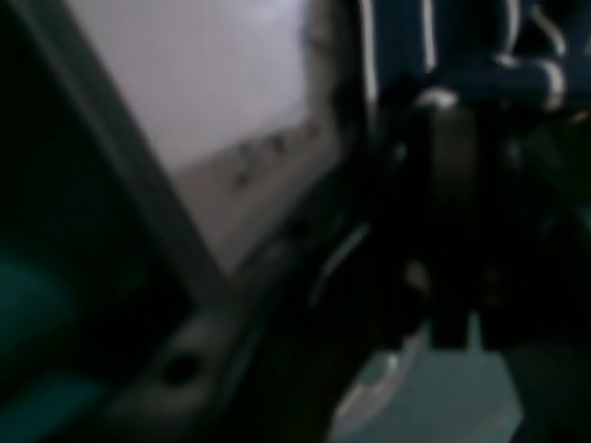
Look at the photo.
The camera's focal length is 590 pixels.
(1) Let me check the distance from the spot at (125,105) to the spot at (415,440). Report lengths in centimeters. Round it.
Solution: 11
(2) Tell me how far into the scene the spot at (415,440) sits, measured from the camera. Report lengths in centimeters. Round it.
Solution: 16
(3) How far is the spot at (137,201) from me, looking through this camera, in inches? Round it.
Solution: 4
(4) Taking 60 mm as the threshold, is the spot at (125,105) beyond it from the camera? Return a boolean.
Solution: True
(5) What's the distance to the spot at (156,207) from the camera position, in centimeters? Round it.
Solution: 10
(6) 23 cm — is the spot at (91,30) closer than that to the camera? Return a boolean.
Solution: True
